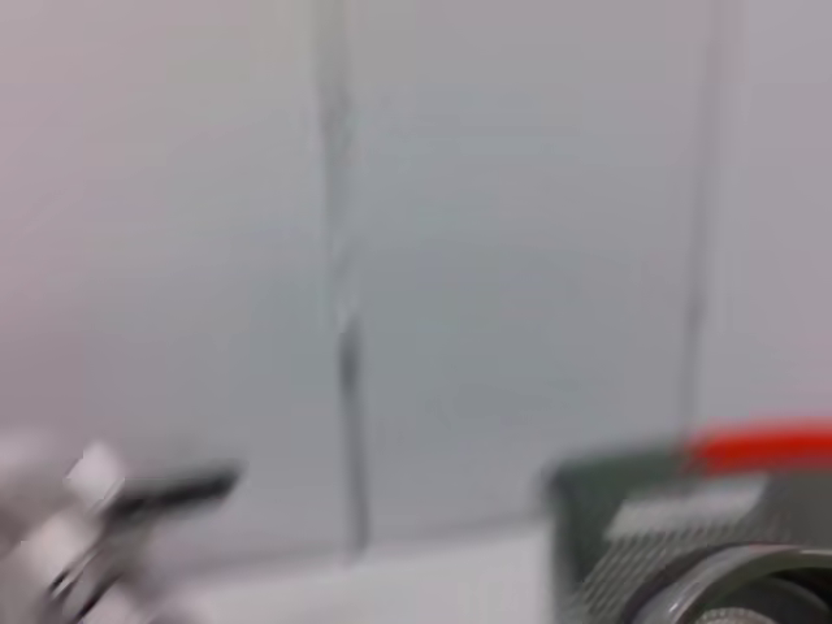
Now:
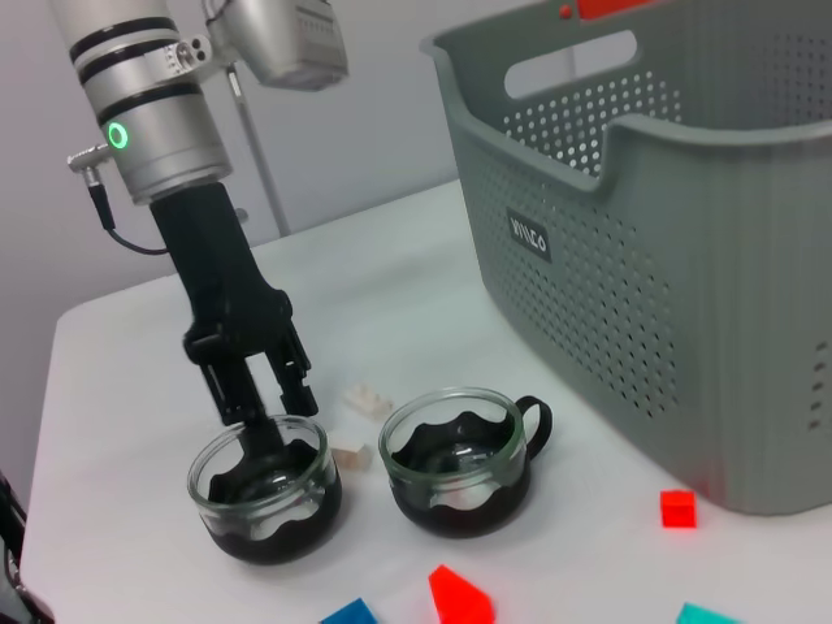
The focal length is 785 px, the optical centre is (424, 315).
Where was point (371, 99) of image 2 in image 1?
[492, 406]
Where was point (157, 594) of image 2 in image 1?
out of view
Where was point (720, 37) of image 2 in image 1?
out of view
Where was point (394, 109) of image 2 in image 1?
[513, 418]
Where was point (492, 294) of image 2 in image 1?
out of view
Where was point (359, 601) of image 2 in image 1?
out of view
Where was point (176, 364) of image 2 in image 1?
out of view
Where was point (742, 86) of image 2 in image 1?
out of view
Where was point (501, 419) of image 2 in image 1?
out of view
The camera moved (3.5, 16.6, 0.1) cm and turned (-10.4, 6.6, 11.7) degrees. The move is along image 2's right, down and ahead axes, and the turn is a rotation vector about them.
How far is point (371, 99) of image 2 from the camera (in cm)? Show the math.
Match in image 1: (492, 406)
Lens distortion: small
With the camera's turn undone = (492, 406) rotated by (10.4, -6.6, -11.7) degrees = (404, 257)
Disparity in y = 257 − 99 = 158 px
Pixels from centre = 257 − 315 = -58 px
Depth = (focal length × move down − pixels from centre × move ahead) / disparity = (785 × 16.6 − (-58) × 0.1) / 158 = (13031 − (-5.8)) / 158 = 13036.8 / 158 = 82.5 cm
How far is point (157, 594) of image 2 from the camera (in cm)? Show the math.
Match in image 1: out of view, so can't triangulate
Depth by eye ≈ 43.0 cm
